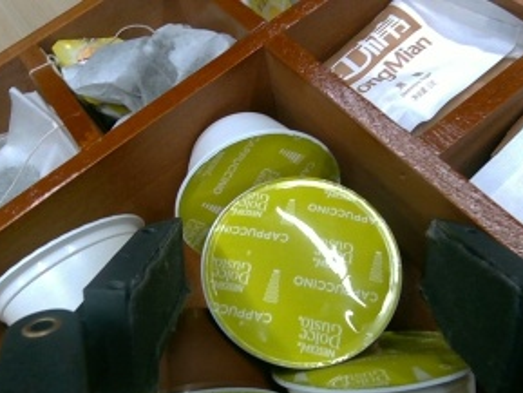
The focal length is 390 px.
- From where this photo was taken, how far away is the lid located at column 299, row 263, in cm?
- 10.4 cm
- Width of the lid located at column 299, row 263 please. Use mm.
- 52 mm
